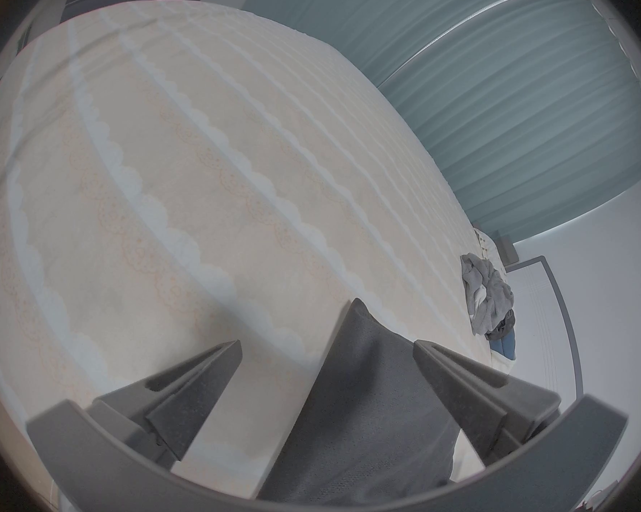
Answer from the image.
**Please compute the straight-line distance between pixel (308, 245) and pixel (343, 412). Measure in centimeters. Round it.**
12 cm

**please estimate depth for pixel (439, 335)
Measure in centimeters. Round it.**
24 cm

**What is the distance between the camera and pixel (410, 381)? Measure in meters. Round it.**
0.15 m

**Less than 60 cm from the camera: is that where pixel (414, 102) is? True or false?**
false

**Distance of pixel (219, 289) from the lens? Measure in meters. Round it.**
0.10 m

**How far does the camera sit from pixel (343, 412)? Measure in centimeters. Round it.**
10 cm

